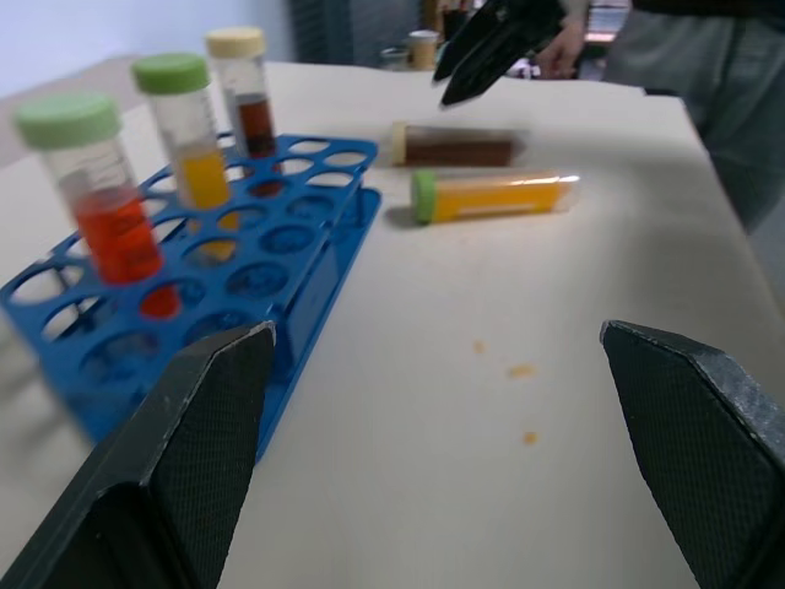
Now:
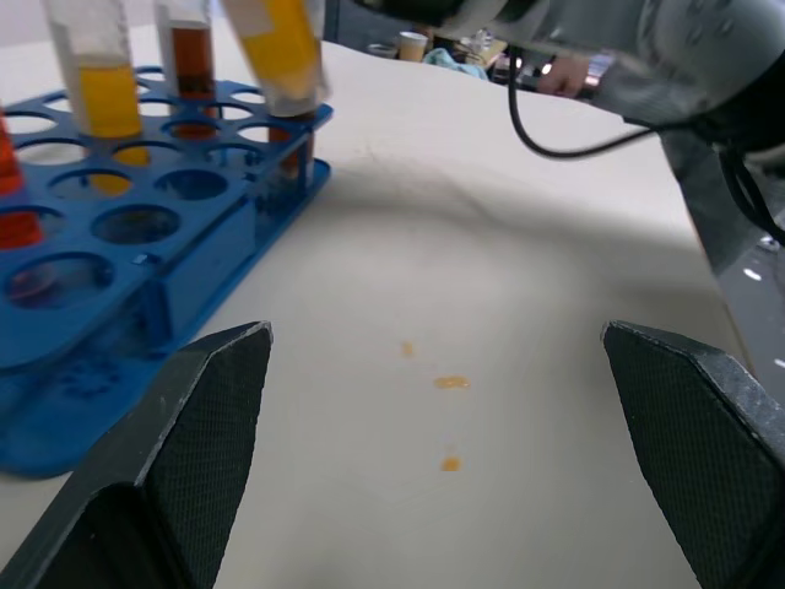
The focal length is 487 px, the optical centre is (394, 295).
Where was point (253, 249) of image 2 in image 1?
[336, 281]
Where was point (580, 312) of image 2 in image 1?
[623, 294]
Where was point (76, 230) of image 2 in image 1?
[215, 292]
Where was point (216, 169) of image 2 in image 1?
[301, 222]
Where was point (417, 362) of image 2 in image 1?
[489, 358]
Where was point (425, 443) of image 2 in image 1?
[506, 423]
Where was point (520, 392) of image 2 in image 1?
[579, 372]
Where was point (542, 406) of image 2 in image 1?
[599, 382]
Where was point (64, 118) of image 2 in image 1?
[172, 197]
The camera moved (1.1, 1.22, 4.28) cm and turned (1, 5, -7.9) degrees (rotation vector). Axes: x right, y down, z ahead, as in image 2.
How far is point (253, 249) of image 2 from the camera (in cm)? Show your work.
In image 1: (336, 281)
Lens distortion: small
Without the rotation = (336, 281) rotated by (-1, -5, 7.9) degrees = (294, 278)
Disparity in x = 294 - 253 = 41 px
Pixels from centre = 294 - 394 = -100 px
Depth = (focal length * move right - pixels from centre * move ahead) / disparity = (487 * 1.1 - (-100) * 4.28) / 41 = (535.7 - (-428)) / 41 = 963.7 / 41 = 23.5 cm
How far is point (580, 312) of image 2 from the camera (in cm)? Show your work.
In image 1: (623, 294)
Lens distortion: small
Without the rotation = (623, 294) rotated by (-1, -5, 7.9) degrees = (571, 330)
Disparity in y = 330 - 312 = 18 px
Pixels from centre = 330 - 295 = 35 px
Depth = (focal length * move down - pixels from centre * move ahead) / disparity = (487 * 1.22 - 35 * 4.28) / 18 = (594.14 - 149.8) / 18 = 444.34 / 18 = 24.7 cm
